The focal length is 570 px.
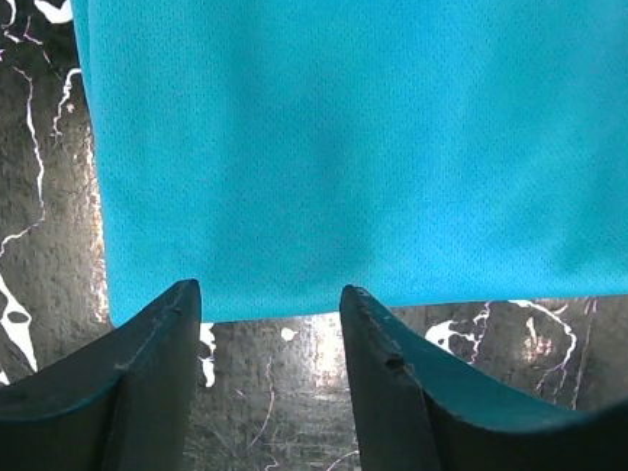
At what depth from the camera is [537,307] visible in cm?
21.3

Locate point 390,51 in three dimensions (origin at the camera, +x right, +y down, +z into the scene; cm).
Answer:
(2.3, -5.5, 17.0)

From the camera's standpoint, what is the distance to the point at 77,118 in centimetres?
18.1

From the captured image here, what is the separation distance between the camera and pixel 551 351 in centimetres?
21.8

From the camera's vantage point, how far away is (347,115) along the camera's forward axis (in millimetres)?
173

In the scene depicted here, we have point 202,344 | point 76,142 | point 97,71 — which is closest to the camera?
point 97,71

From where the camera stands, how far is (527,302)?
0.698ft

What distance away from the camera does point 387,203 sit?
180 mm

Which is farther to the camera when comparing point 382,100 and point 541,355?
point 541,355

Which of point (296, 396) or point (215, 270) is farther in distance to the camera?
point (296, 396)

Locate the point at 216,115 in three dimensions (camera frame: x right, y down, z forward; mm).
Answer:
(-29, -36, 168)

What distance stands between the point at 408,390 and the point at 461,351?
0.457 feet

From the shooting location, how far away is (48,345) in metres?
0.198

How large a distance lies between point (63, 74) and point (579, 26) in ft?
0.536

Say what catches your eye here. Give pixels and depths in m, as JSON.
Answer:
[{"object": "teal t-shirt", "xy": [393, 94], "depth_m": 0.173}]

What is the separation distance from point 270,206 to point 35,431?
5.09 inches

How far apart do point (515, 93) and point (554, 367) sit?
0.351ft

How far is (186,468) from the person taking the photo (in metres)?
0.215
